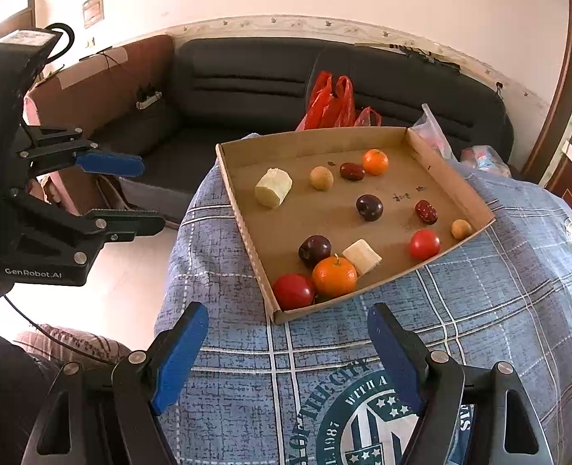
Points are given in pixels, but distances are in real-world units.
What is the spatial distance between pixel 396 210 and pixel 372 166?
0.065 meters

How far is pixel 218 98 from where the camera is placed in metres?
1.141

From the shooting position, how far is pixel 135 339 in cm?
83.9

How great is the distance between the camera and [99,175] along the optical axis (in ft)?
3.372

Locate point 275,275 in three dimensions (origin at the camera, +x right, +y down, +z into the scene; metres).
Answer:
(-0.009, 0.037, 0.216)

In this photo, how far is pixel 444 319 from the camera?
0.194m

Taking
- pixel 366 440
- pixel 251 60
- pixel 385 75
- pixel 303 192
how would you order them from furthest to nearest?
1. pixel 251 60
2. pixel 385 75
3. pixel 303 192
4. pixel 366 440

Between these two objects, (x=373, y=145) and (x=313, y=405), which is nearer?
(x=313, y=405)

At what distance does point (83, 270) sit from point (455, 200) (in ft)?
1.309

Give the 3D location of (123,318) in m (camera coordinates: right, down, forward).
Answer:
(-0.701, 0.365, 0.888)

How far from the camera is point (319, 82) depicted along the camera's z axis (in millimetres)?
914

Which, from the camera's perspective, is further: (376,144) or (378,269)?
(376,144)

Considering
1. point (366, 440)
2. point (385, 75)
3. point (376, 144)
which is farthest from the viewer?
point (385, 75)

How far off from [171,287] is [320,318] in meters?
0.131

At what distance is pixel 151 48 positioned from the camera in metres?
1.016

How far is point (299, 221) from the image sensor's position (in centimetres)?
25.5

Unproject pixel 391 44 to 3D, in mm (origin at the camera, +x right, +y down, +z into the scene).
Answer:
(521, -938, 935)

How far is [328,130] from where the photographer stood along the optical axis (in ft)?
1.032

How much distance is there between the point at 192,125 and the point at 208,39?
51.5cm

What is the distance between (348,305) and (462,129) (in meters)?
1.148

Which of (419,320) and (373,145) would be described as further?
(373,145)

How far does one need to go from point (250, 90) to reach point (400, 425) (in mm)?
1292

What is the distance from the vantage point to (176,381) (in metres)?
0.072
